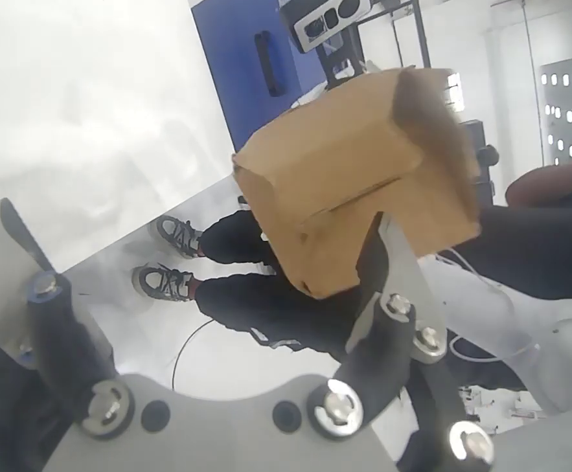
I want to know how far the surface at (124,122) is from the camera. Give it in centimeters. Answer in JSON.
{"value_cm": 41.1}

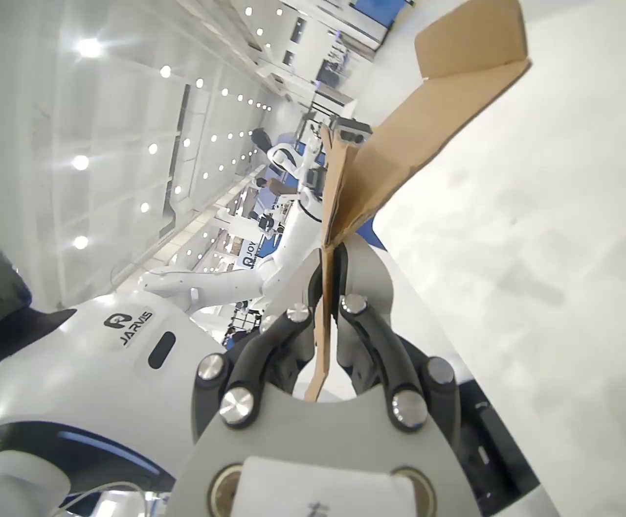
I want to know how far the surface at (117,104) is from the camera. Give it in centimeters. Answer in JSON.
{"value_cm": 354.8}

